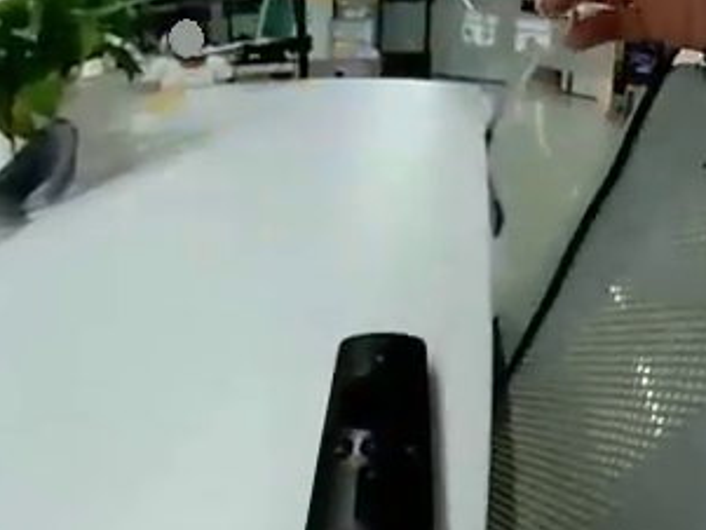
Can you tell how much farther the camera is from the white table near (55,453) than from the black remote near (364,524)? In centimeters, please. 5.0
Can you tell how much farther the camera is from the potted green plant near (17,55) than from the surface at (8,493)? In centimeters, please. 28.3
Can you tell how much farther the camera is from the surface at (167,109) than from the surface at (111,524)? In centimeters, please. 55.9
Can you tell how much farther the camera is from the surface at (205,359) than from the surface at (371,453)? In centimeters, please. 8.3
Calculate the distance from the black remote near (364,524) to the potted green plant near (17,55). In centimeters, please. 58.2
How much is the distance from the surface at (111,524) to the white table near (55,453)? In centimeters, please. 5.0
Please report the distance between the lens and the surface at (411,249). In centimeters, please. 31.7
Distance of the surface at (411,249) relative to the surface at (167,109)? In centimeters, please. 54.6
